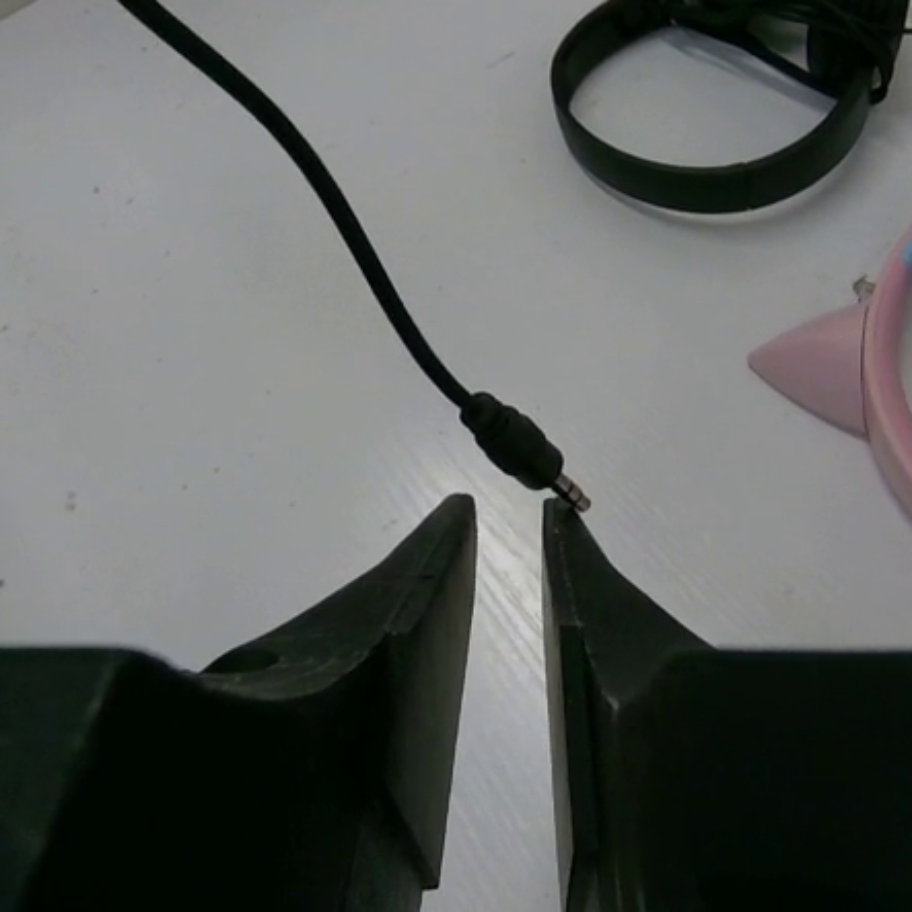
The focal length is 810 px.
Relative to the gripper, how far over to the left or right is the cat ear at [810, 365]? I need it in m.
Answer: 0.104 m right
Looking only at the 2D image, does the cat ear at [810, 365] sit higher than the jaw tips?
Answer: yes
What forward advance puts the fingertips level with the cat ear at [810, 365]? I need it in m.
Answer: 0.121 m
